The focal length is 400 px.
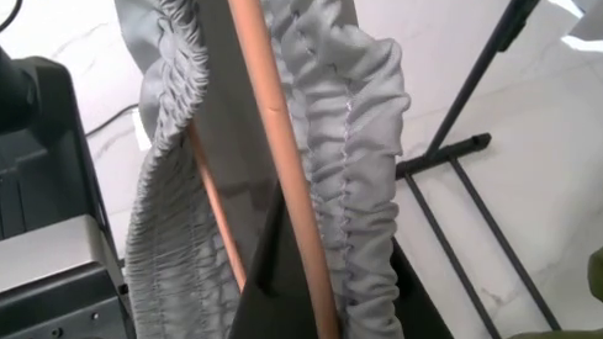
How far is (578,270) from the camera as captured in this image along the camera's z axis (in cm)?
101.6

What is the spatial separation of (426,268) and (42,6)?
1.531 m

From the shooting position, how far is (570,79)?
1.290 metres

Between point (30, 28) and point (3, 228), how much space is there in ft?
4.208

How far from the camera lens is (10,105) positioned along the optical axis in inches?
15.32

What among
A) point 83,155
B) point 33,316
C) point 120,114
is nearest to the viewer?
point 33,316

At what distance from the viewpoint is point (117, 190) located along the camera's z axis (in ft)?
3.596

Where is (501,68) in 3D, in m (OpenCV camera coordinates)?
(0.638, -0.323, 1.306)

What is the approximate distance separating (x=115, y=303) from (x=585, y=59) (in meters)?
1.533

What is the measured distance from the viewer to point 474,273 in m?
1.014

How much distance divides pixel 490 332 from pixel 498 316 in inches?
1.83

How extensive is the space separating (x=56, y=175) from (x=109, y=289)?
131 millimetres

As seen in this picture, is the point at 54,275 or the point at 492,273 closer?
the point at 54,275

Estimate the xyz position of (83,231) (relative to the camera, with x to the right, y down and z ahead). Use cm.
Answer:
(-20.9, 5.9, 36.8)

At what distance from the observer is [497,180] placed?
1.130m

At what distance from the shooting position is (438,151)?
44.73 inches

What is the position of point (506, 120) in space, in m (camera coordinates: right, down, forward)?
(0.612, -0.148, 1.219)

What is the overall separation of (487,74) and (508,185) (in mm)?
386

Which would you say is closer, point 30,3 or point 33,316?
point 33,316

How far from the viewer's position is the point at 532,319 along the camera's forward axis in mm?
961

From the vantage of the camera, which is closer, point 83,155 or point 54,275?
point 54,275

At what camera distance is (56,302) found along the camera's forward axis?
35.2 centimetres

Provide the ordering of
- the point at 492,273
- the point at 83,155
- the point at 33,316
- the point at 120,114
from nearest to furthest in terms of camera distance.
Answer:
the point at 33,316 < the point at 83,155 < the point at 492,273 < the point at 120,114
